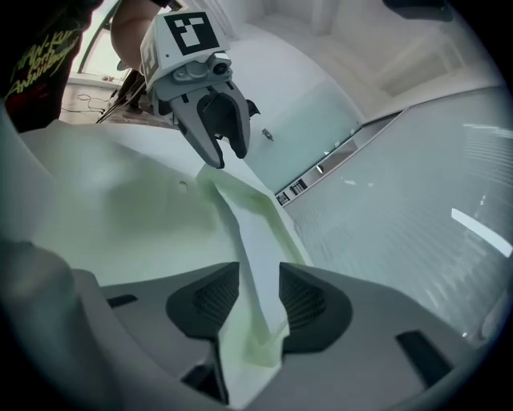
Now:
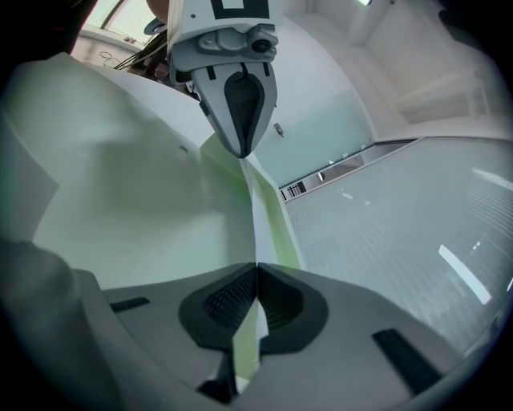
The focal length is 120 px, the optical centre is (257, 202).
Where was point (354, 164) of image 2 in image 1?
[349, 150]
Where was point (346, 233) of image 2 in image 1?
[353, 221]
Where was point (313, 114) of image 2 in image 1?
[297, 111]
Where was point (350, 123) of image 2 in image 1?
[334, 110]
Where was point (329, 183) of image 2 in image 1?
[328, 174]
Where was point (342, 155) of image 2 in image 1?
[334, 144]
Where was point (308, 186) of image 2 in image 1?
[308, 182]
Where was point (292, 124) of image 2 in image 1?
[278, 127]
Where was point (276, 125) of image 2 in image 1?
[264, 131]
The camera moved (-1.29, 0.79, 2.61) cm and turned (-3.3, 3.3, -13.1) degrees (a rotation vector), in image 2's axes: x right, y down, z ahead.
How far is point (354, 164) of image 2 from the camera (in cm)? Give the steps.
In image 1: (349, 150)
Lens distortion: too large to triangulate
Depth ≈ 138.9 cm
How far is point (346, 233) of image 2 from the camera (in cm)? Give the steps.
In image 1: (353, 221)
Lens distortion: too large to triangulate
Depth ≈ 35.4 cm
